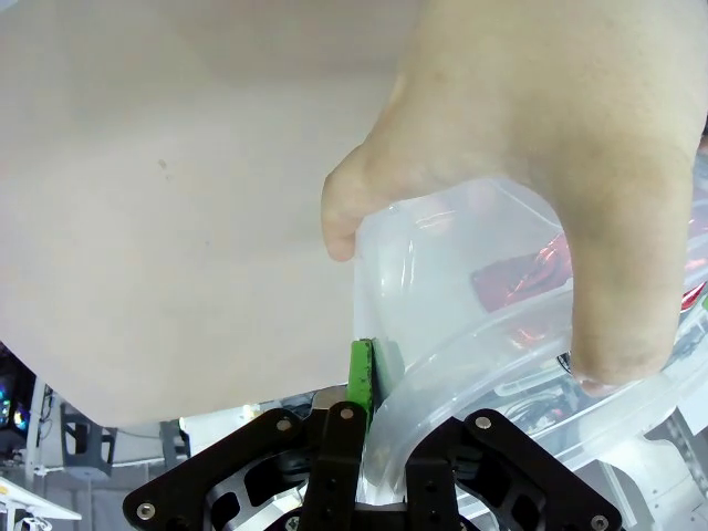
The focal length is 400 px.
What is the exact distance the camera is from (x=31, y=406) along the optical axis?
4.165ft

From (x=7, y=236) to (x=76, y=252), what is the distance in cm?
7.8

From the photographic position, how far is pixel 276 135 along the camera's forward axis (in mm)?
297

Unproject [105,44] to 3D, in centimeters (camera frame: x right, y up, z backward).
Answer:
(-16.9, 15.4, -20.4)

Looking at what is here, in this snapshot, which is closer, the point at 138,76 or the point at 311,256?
the point at 138,76

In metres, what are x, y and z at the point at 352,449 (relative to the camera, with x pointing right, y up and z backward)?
(0.000, -0.045, -0.095)

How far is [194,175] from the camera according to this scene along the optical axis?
0.301 m

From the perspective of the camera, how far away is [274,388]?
1.883ft

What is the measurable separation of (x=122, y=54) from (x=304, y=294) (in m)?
0.303

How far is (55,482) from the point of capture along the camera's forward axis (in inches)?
103.41

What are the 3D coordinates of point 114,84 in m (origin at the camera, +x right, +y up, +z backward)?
(-0.170, 0.132, -0.228)

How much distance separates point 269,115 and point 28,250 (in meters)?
0.268

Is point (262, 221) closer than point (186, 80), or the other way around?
point (186, 80)

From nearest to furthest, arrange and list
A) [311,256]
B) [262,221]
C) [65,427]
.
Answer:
[262,221] < [311,256] < [65,427]

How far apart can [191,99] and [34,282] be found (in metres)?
0.262

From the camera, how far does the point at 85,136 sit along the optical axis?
0.807 feet

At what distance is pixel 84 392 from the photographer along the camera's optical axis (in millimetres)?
476

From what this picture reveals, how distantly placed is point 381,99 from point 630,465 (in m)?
0.843

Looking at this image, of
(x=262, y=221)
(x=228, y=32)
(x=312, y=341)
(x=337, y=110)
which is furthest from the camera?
(x=312, y=341)

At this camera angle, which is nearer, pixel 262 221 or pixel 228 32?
pixel 228 32

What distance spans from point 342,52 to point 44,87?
224mm

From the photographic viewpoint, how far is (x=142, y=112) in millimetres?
250

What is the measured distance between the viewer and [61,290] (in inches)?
13.39
